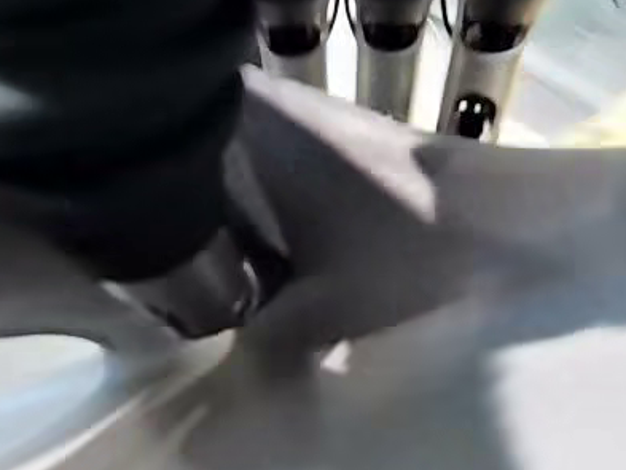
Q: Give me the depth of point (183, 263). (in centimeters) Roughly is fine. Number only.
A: 8
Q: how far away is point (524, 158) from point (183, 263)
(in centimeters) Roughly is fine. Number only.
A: 7
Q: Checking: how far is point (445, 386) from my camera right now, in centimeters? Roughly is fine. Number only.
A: 11
